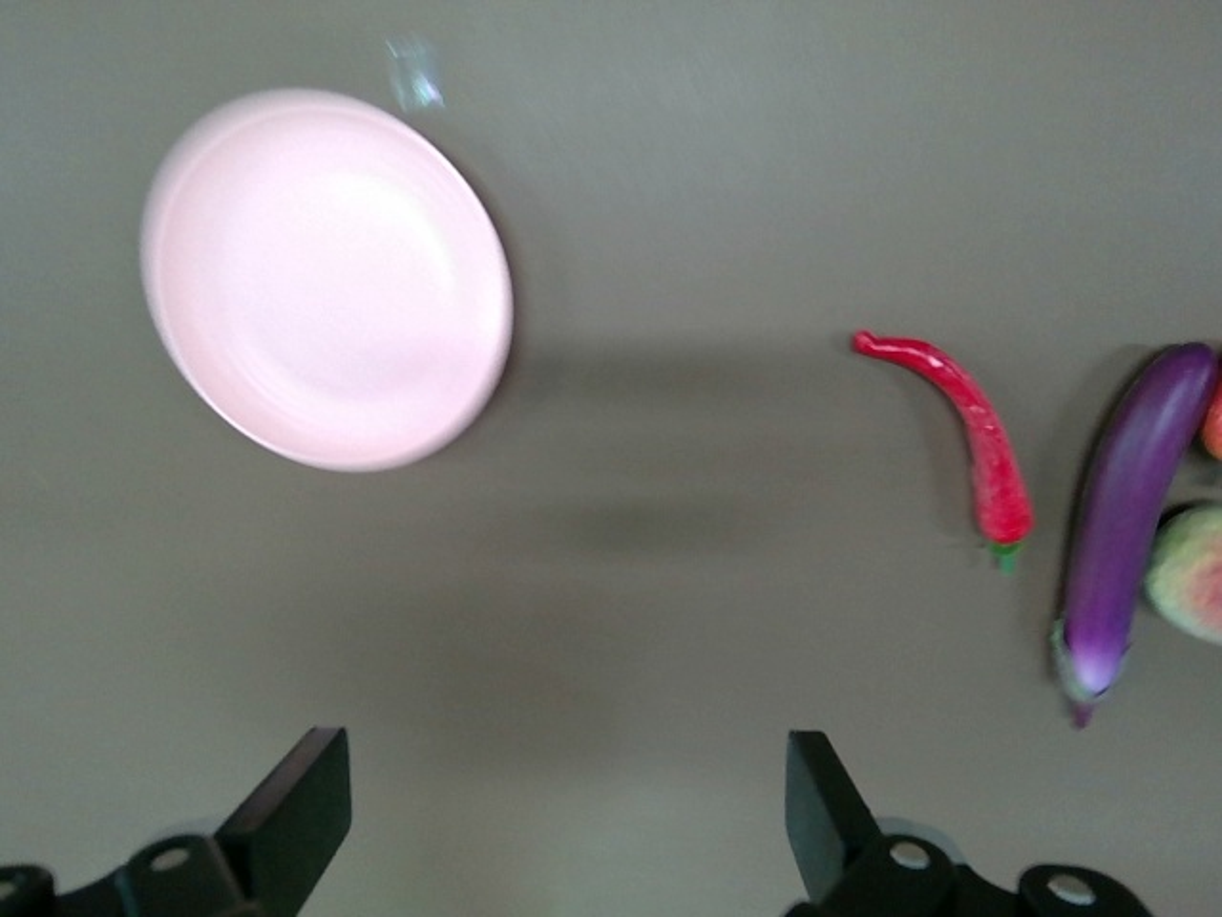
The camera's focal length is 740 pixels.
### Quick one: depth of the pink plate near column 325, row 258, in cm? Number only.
41.3

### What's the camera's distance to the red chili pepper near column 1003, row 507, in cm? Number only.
42.6

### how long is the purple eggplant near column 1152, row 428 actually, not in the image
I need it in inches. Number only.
8.7

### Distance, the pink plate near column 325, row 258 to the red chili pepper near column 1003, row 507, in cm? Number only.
41.2

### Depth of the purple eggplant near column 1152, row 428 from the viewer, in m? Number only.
0.401

